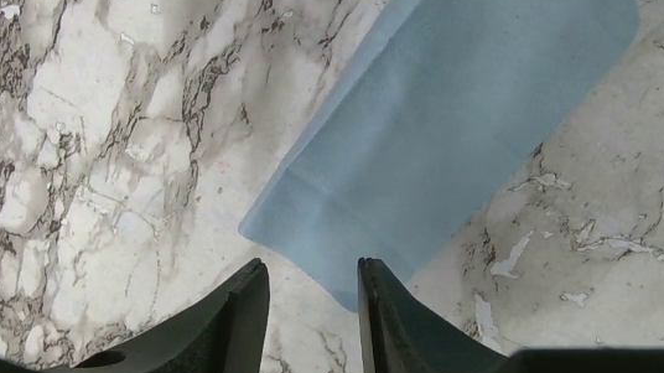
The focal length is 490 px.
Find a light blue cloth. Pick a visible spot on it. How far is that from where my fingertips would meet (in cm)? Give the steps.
Where the fingertips would meet: at (312, 268), depth ≈ 14.9 cm
Light blue cloth: at (512, 13), depth ≈ 15.3 cm
Ahead = object depth − fingertip depth = 15.3 − 14.9 = 0.4 cm
Right of the fingertips ≈ 6.3 cm
Down from the fingertips ≈ -8.0 cm
Straight-line distance = √(ahead² + right² + down²) = √(0.4² + 6.3² + (-8.0)²) = 10.2 cm
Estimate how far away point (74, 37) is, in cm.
19.7
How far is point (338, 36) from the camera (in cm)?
16.9
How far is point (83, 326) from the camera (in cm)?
23.6
